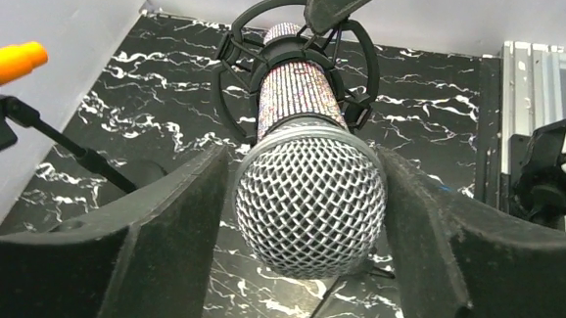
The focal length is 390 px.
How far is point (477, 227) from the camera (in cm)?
7.3
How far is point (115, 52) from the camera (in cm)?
78.2
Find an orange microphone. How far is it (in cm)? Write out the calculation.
Pixel: (18, 58)
Endpoints: (18, 45), (25, 75)
Size in pixels = sqrt((25 - 18)**2 + (75 - 45)**2) = 31 px
Actual size ~ 2.9 cm
Depth = focal length * actual size / size in pixels = 390 * 2.9 / 31 = 36.5 cm
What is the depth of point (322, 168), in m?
0.116
